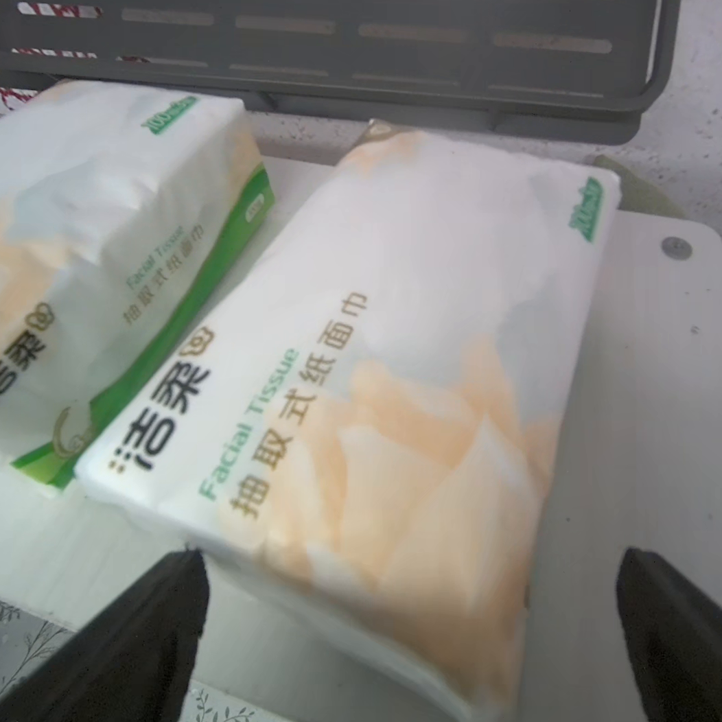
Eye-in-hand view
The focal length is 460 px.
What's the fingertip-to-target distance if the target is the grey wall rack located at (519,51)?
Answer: 29.9 centimeters
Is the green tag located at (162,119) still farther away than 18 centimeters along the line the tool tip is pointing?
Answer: no
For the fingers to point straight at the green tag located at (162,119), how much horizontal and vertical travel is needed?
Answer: 9.0 centimeters to the left, then 7.4 centimeters up
